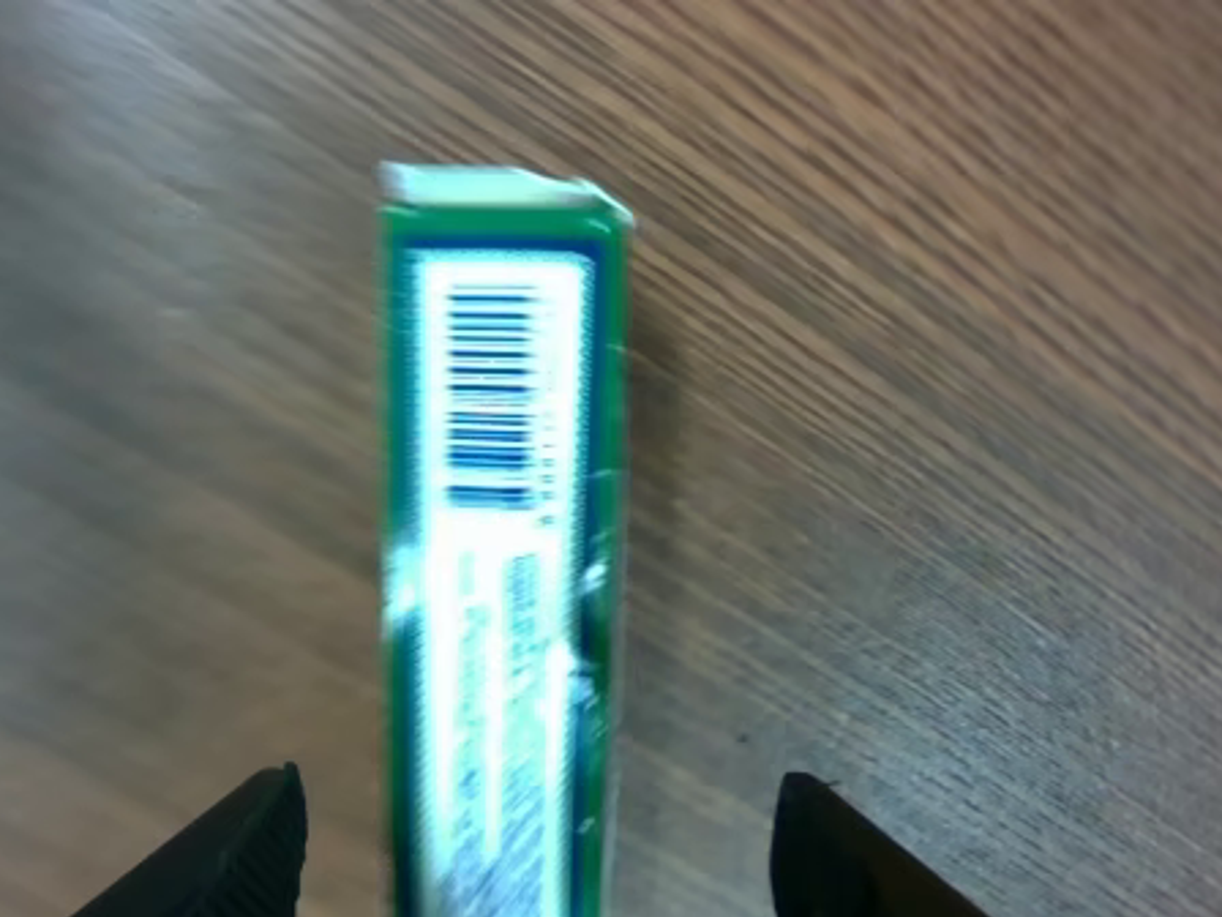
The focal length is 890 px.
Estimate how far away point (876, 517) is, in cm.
13.2
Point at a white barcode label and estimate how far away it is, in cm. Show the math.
Location: (505, 301)
Edges: (424, 615), (571, 615)
Apparent size = 571 - 424 = 147 px
Actual size ≈ 1.4 cm
Distance from the camera = focal length * actual size / apparent size = 890 * 1.4 / 147 = 8.5 cm
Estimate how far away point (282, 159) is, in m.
0.117
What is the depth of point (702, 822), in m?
0.137
